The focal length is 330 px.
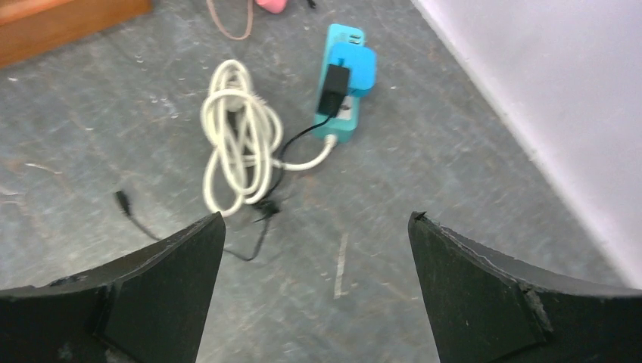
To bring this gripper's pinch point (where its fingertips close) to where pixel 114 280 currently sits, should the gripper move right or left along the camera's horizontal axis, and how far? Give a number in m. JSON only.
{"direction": "left", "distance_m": 0.045}

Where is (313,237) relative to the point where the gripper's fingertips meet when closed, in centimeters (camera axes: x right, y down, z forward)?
(-0.5, 4.3, 21.2)

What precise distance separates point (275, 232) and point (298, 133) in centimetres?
12.6

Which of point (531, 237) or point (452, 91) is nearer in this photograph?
point (531, 237)

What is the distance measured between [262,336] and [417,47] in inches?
17.26

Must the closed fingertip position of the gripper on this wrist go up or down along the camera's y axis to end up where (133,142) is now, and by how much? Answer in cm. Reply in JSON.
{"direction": "up", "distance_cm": 6.1}

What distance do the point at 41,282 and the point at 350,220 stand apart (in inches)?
12.15

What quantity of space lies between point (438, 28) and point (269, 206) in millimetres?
386

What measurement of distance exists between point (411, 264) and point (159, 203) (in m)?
0.284

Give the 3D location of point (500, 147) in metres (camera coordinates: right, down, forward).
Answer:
(0.248, -0.048, 0.446)

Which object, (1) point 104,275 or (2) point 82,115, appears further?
(2) point 82,115

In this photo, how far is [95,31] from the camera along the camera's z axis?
1.316 feet

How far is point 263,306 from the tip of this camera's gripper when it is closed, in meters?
0.216

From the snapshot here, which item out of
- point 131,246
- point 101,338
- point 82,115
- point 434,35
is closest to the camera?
point 101,338

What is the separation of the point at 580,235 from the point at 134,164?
0.551m

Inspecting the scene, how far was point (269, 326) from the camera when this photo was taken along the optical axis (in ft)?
1.061

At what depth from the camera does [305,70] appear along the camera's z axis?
1.427 ft

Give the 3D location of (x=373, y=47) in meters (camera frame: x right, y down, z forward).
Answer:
(0.078, -0.195, 0.469)

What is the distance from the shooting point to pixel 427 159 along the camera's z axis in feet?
1.379

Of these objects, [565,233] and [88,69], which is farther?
[565,233]

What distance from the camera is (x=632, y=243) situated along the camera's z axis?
1.346 feet

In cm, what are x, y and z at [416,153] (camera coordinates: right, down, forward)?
(12.4, -3.8, 42.0)

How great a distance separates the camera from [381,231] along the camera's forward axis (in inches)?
14.82

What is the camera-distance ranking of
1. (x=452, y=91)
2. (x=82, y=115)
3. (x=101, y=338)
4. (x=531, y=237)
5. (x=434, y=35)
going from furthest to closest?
(x=434, y=35)
(x=452, y=91)
(x=531, y=237)
(x=82, y=115)
(x=101, y=338)

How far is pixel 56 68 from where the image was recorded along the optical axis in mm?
378

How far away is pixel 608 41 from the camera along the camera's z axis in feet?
1.153

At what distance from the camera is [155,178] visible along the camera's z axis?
0.354 m
